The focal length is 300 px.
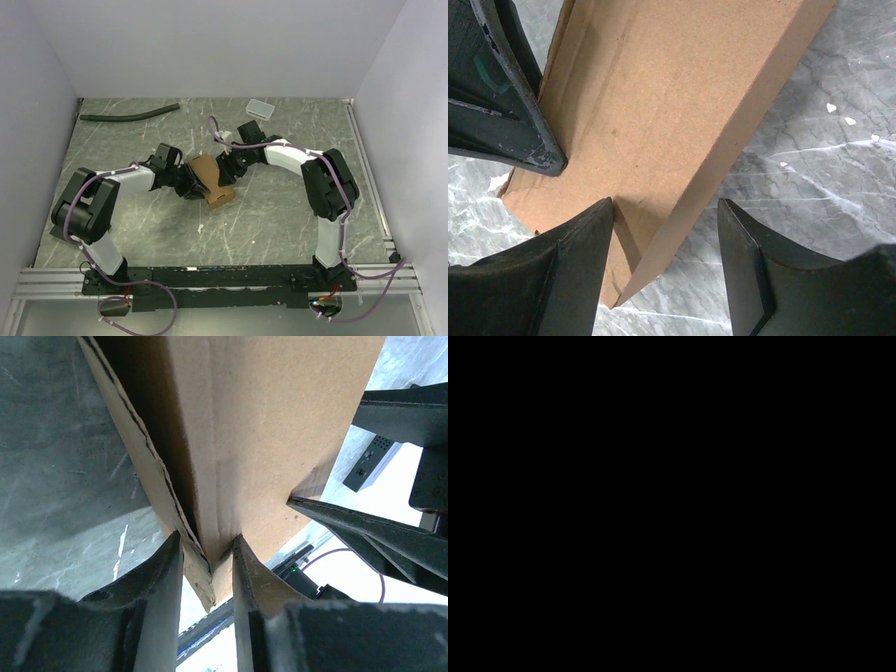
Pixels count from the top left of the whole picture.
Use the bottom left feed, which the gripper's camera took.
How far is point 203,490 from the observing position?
0.316ft

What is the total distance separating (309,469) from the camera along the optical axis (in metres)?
0.144

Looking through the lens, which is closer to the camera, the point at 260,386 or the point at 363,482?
the point at 260,386

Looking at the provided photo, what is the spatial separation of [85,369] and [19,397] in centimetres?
2.0

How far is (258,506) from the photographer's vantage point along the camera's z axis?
13.5 cm

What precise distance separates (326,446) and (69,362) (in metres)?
0.108

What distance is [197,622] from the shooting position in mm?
372

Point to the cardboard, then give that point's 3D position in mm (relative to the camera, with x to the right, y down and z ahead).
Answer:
(263, 420), at (13, -26, 95)

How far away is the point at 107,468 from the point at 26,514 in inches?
1.30

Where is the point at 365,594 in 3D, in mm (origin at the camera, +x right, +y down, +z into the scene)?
(363, 232, 769)

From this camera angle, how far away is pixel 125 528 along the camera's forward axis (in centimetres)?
15.4

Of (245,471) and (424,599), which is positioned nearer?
(245,471)

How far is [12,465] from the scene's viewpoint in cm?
9.3

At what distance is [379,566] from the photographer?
177 mm

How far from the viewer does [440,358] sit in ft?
1.325

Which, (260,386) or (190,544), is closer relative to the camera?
(260,386)

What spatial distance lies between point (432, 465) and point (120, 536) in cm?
18.0

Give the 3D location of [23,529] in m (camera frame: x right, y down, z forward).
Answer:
(-0.074, 0.009, 0.110)
